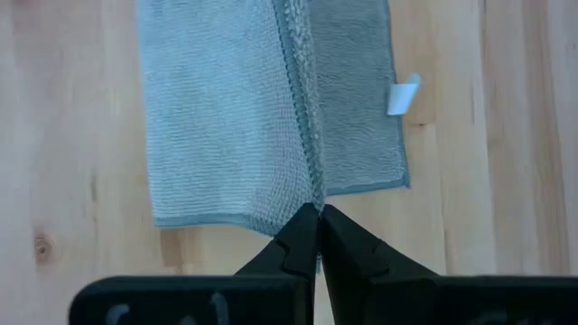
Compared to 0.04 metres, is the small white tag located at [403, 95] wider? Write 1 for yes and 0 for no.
0
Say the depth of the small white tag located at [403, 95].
It's about 207 millimetres away.
